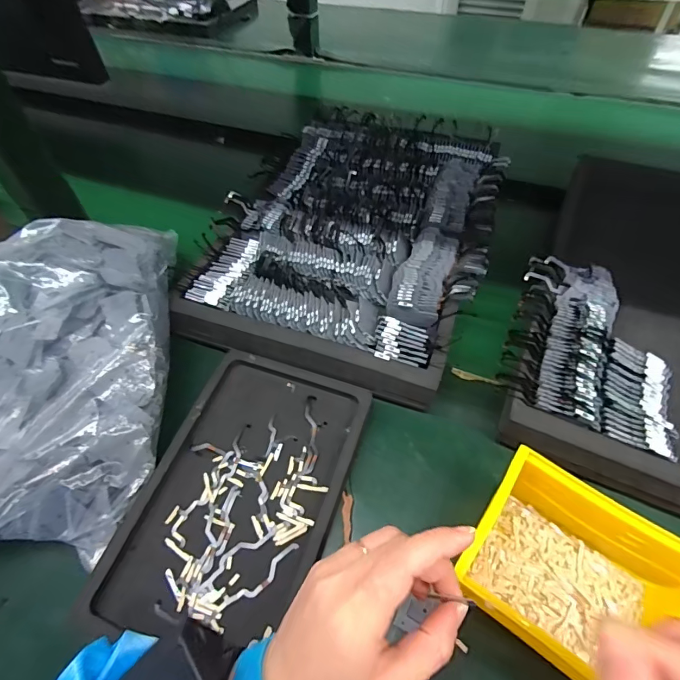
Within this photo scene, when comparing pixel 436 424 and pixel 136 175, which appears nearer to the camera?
pixel 436 424

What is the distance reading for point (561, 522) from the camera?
35.2 cm

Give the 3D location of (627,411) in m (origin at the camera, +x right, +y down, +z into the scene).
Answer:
(0.230, 0.057, 0.355)

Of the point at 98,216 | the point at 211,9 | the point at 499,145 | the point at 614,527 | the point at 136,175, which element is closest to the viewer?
the point at 614,527

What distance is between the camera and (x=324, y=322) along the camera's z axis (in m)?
0.424

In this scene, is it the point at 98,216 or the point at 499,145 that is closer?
the point at 499,145

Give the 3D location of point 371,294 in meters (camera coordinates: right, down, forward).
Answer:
(0.033, -0.050, 0.462)

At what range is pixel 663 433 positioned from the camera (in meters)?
0.338

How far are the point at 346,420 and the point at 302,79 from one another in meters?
0.963

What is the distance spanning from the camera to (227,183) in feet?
3.478

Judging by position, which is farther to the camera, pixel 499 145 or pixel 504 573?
pixel 499 145

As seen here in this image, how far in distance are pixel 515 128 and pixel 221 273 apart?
0.474 metres

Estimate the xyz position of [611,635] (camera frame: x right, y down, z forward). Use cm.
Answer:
(10.8, 11.8, 17.7)

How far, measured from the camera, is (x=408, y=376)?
0.384 meters

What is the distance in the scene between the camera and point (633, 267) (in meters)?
0.495

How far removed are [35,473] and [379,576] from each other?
0.986 feet

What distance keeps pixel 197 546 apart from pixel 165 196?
2.518 ft

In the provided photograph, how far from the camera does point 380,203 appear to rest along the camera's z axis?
542 mm

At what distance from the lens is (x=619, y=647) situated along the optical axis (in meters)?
0.175

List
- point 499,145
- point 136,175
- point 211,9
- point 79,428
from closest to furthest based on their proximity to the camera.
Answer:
point 79,428 → point 499,145 → point 136,175 → point 211,9

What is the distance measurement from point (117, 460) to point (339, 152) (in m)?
0.486

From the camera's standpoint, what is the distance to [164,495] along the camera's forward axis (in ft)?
1.212

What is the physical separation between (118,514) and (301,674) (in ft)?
0.760
